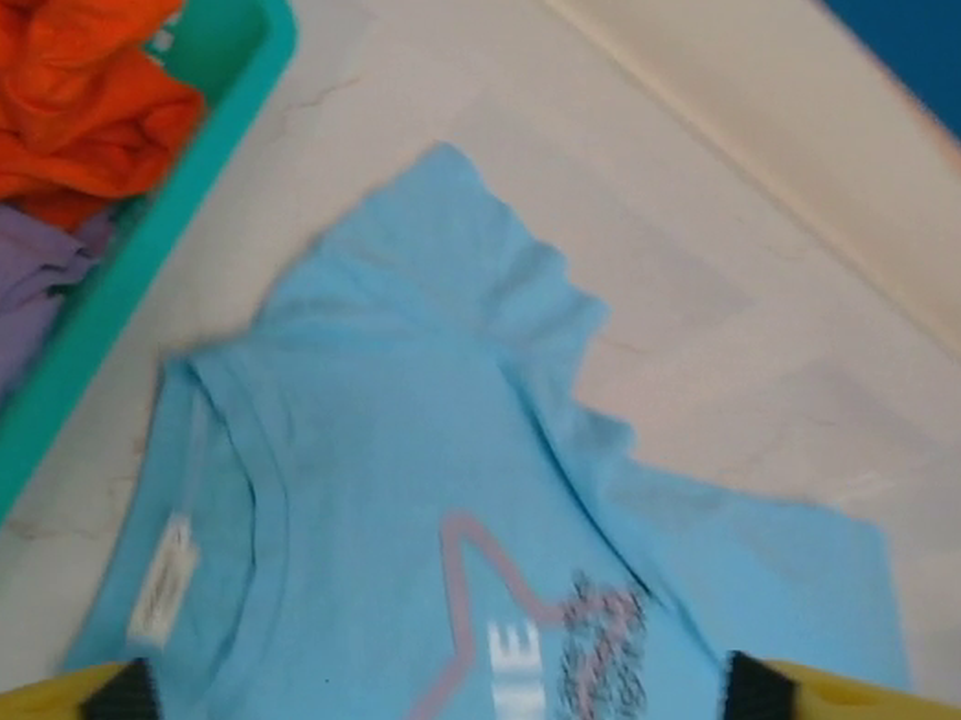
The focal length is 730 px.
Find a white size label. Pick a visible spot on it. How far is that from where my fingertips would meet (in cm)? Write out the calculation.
Where the fingertips would meet: pixel (437, 697), depth ≈ 9.4 cm
White size label: pixel (160, 599), depth ≈ 29.5 cm
Forward = object depth − fingertip depth = 29.5 − 9.4 = 20.1 cm
Right of the fingertips ≈ -11.0 cm
Down from the fingertips ≈ 3.5 cm
Total distance = √(forward² + right² + down²) = √(20.1² + (-11.0)² + 3.5²) = 23.2 cm
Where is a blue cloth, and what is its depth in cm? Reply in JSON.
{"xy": [458, 627], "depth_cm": 35.9}
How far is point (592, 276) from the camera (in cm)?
50.3
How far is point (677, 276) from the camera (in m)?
0.554
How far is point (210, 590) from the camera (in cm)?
30.6
